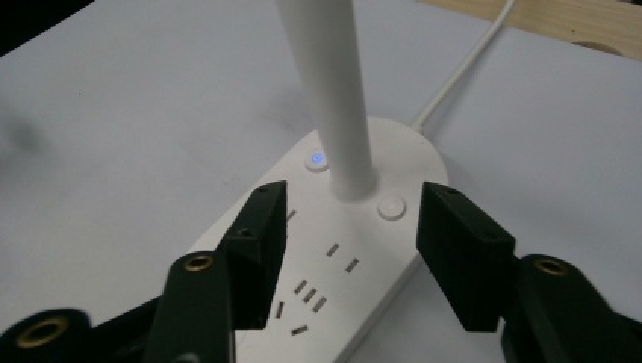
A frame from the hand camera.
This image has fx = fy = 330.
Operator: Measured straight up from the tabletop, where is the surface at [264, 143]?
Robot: 0.000 meters
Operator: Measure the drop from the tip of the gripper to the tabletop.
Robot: 0.089 meters
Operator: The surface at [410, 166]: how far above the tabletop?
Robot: 0.030 meters
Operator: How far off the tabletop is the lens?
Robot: 0.188 meters
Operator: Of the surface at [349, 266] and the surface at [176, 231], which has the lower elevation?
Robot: The surface at [176, 231]
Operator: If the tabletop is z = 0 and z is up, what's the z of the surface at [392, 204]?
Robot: 0.032 meters
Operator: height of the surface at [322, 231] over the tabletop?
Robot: 0.031 meters
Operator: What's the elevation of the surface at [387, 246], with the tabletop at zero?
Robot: 0.030 meters
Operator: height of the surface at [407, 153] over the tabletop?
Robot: 0.030 meters
